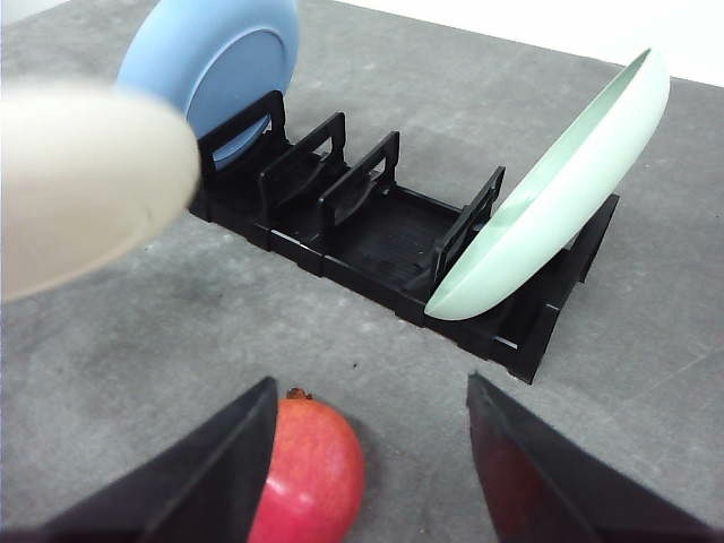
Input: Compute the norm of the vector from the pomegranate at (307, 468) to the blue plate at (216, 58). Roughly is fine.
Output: 28 centimetres
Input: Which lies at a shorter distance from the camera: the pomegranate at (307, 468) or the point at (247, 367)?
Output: the pomegranate at (307, 468)
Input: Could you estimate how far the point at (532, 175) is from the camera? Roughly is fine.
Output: 39 centimetres
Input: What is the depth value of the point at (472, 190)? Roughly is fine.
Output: 48 centimetres
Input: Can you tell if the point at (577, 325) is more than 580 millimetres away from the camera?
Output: nope
